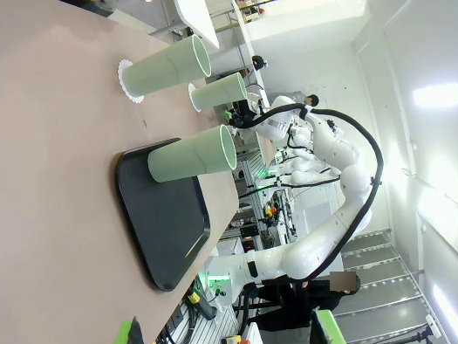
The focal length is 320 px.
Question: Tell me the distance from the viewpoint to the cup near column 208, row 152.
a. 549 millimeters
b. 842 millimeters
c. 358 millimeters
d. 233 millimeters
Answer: a

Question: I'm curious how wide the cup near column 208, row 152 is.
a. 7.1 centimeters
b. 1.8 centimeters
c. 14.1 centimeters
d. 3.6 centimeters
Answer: a

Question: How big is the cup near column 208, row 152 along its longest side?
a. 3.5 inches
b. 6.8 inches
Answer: b

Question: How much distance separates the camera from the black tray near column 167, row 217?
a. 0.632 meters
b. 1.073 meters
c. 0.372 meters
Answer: a

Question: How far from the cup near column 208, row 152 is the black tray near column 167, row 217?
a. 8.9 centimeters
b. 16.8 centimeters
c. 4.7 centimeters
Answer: b

